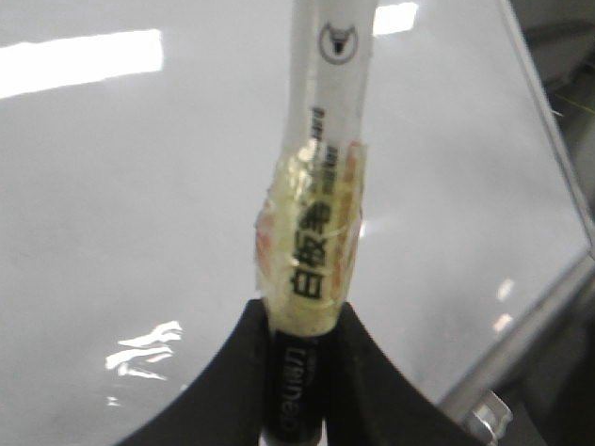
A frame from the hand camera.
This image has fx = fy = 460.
Depth of the surface at (19, 158) from the viewer (centimetres)? Return JSON.
Answer: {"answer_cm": 17.6}
Figure out whether the surface at (35, 409) or the surface at (433, 310) is nearer the camera. Return JSON.
Answer: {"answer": "surface at (35, 409)"}
What's the camera depth reading for the surface at (177, 379) (centimetres)? Return JSON.
Answer: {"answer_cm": 20.2}
How far away does the surface at (31, 386) sit from the point where this was shot (centimetres)? Return JSON.
Answer: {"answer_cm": 17.1}
Tell me the distance from the viewpoint to the surface at (143, 70). I need it in centimetres. Return JSON.
Answer: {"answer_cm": 20.7}
Please report the distance between the lens and the surface at (172, 249). I need it in centimetres. Return JSON.
Answer: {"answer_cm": 20.7}
